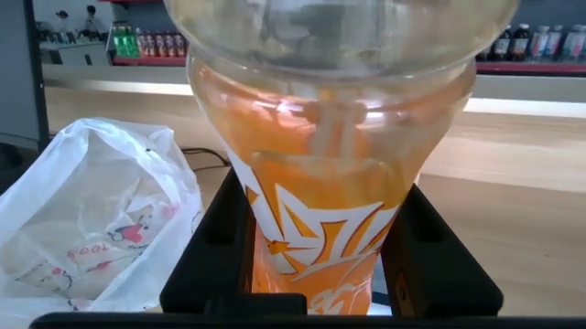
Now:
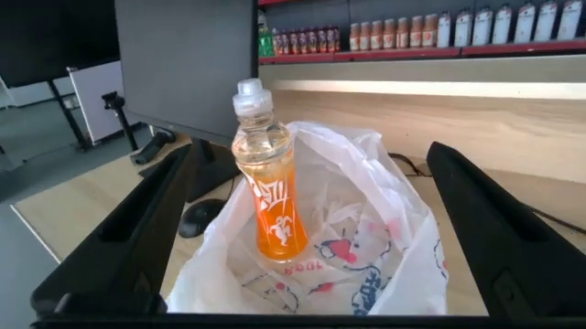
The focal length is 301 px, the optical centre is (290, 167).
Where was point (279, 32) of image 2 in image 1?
[143, 32]
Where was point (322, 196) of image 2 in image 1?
[129, 189]
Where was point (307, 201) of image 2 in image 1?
[111, 194]
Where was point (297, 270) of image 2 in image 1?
[80, 254]
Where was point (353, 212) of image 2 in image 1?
[153, 200]
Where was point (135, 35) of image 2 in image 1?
out of view
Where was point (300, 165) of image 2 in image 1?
[101, 161]
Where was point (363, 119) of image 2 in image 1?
[183, 118]
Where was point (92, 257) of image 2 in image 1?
on the gripper
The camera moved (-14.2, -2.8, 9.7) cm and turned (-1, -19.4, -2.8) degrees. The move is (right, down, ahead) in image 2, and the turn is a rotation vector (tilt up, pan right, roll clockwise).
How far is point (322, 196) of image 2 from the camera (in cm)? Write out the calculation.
Same point in image 1: (129, 189)
Lens distortion: small
Corrected for the turn = (129, 189) rotated by (1, 19.4, 2.8) degrees = (243, 177)
Disparity in x = 243 − 322 = -79 px
Pixels from centre = 243 − 290 = -47 px
Depth = (focal length × move right − pixels from centre × move ahead) ÷ disparity = (301 × (-14.2) − (-47) × 9.7) ÷ (-79) = (-4274.2 − (-455.9)) ÷ (-79) = -3818.3 ÷ (-79) = 48.3 cm
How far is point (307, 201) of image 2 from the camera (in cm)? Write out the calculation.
Same point in image 1: (111, 194)
Lens distortion: small
Corrected for the turn = (111, 194) rotated by (1, 19.4, 2.8) degrees = (229, 180)
Disparity in x = 229 − 307 = -78 px
Pixels from centre = 229 − 290 = -61 px
Depth = (focal length × move right − pixels from centre × move ahead) ÷ disparity = (301 × (-14.2) − (-61) × 9.7) ÷ (-78) = (-4274.2 − (-591.7)) ÷ (-78) = -3682.5 ÷ (-78) = 47.2 cm
